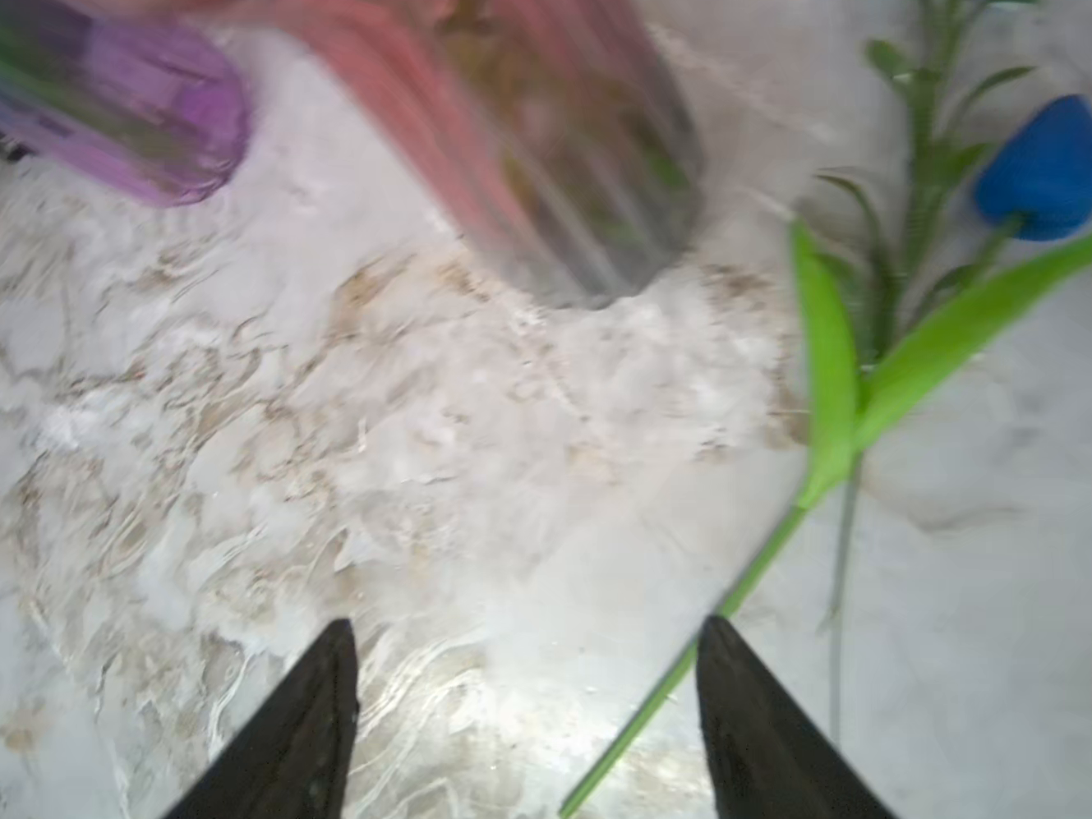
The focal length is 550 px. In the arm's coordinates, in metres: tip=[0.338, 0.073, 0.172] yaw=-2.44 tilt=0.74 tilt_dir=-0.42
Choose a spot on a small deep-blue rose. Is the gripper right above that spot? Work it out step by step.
Small deep-blue rose: pixel (1045, 177)
Going straight down, the gripper lands at: (664, 527)
Gap right in the image ~ 0.130 m
Gap up in the image ~ 0.112 m
Image right, in the arm's axes = (cos(yaw), sin(yaw)) = (cos(-2.44), sin(-2.44)) = (-0.764, -0.645)
Image up, in the arm's axes = (-sin(yaw), cos(yaw)) = (0.645, -0.764)
Move = gap right * image right + gap up * image up = 0.130 * (-0.764, -0.645) + 0.112 * (0.645, -0.764) = (-0.027, -0.169) m
Goal = tip + move = (0.338, 0.073) + (-0.027, -0.169) = (0.311, -0.096) m
Length of the move = sqrt((-0.027)**2 + (-0.169)**2) = 0.171 m
Lined up (within 0.02 m)? 0.171 >= 0.02, so no
